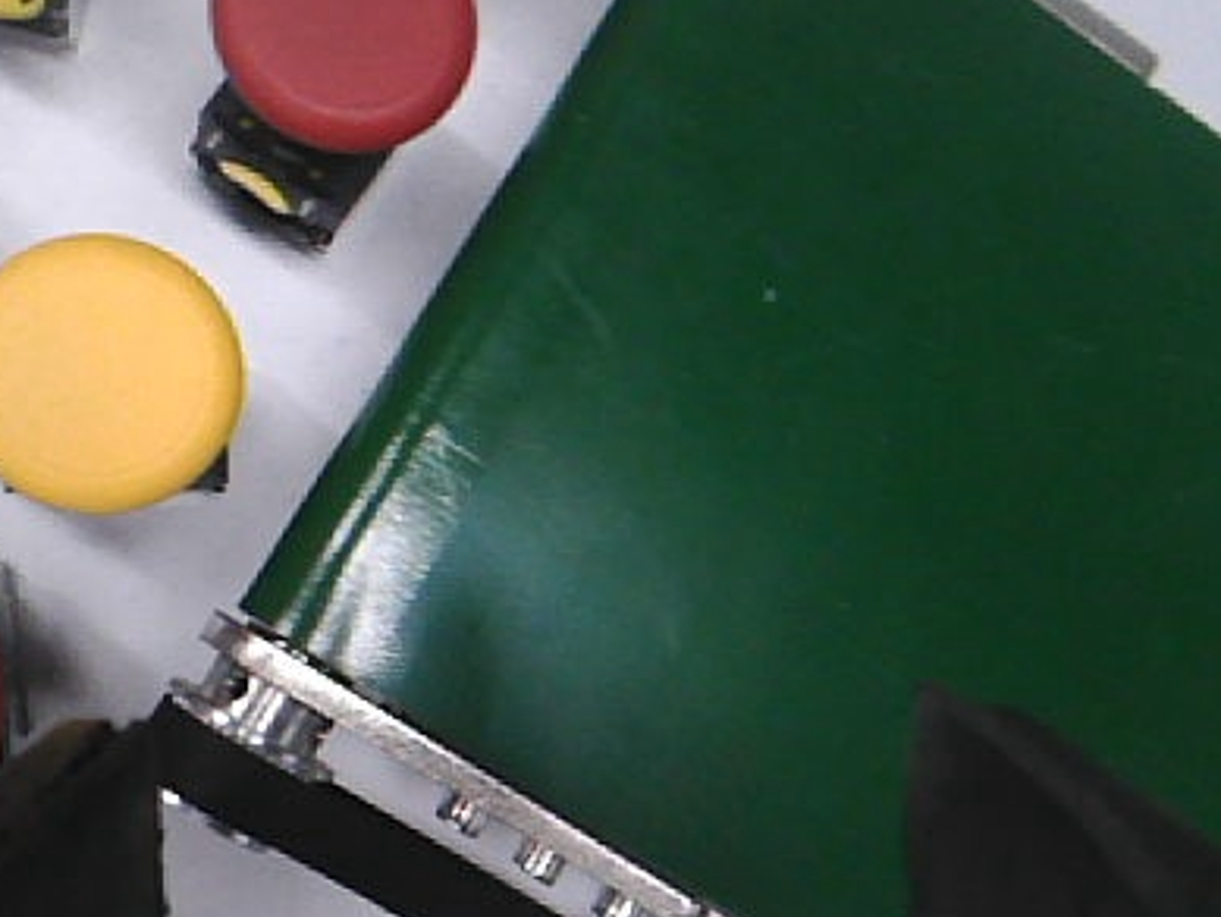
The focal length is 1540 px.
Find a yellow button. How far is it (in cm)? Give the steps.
Position in the image: (102, 362)
Endpoints: (98, 237), (98, 510)
Apparent span = 510 - 237 = 273 px
Actual span ≈ 3.8 cm
Distance = focal length · actual span / apparent span = 1540 · 3.8 / 273 = 21.4 cm
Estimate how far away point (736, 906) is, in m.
0.230
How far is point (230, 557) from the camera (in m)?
0.286
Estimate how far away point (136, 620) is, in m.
0.282
